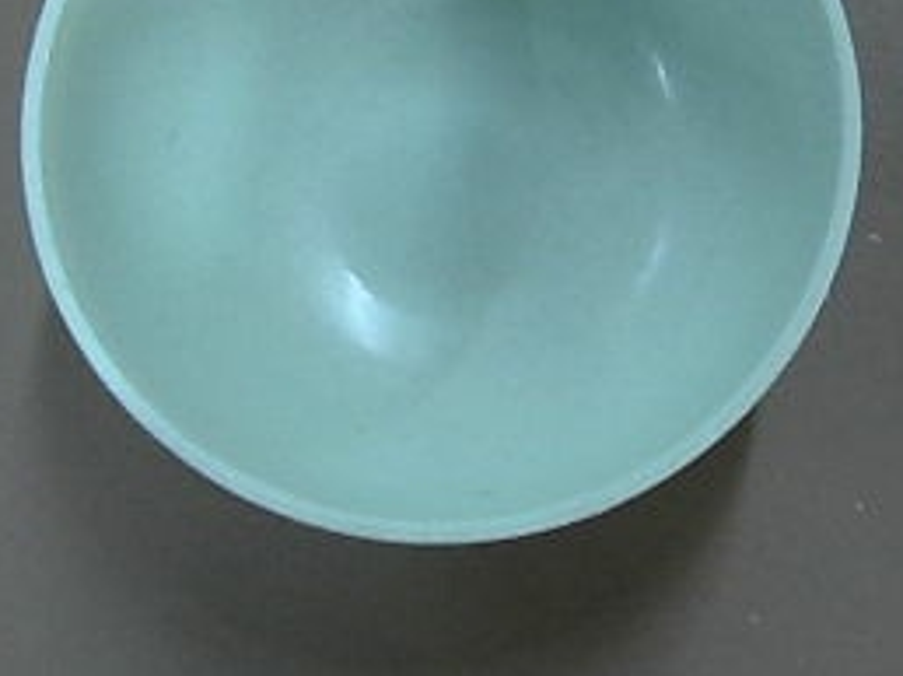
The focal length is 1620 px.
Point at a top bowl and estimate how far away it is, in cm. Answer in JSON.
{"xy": [446, 106], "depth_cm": 31.4}
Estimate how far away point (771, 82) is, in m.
0.28
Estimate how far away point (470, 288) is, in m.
0.31
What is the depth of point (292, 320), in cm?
30.0
